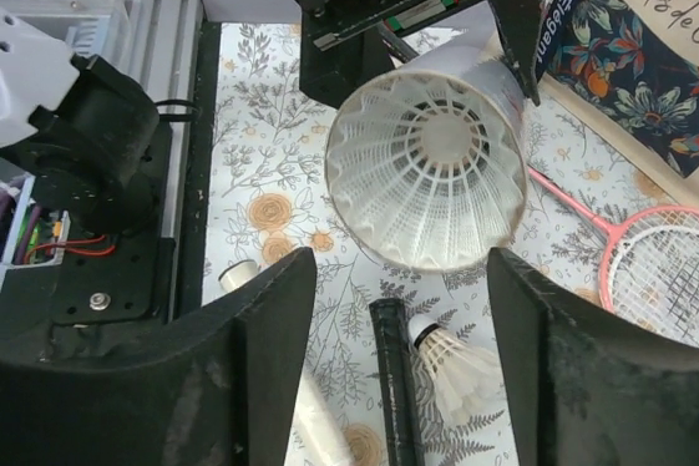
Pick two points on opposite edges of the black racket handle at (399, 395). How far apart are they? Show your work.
Physical size ≈ 2.4 cm
Opposite edges: (381, 398), (413, 394)
Size in the image = √((413 - 381)² + (398 - 394)²) = 32 px
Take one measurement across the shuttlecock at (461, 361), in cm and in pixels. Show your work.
Physical size ≈ 4.7 cm
Opposite edges: (429, 374), (487, 351)
Size in the image = √((487 - 429)² + (374 - 351)²) = 62 px
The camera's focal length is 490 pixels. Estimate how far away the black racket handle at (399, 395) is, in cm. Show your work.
Distance from the camera = focal length · physical size / size in the image = 490 · 2.4 / 32 = 36.8 cm
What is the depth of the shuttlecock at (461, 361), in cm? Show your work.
Distance from the camera = focal length · physical size / size in the image = 490 · 4.7 / 62 = 37.1 cm
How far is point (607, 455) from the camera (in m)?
0.064
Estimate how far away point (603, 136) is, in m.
0.553
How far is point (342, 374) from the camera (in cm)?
38.2
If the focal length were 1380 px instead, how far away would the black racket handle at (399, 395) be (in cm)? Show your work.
Distance from the camera = focal length · physical size / size in the image = 1380 · 2.4 / 32 = 103.5 cm
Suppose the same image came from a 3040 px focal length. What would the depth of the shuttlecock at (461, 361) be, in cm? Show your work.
Distance from the camera = focal length · physical size / size in the image = 3040 · 4.7 / 62 = 230.5 cm
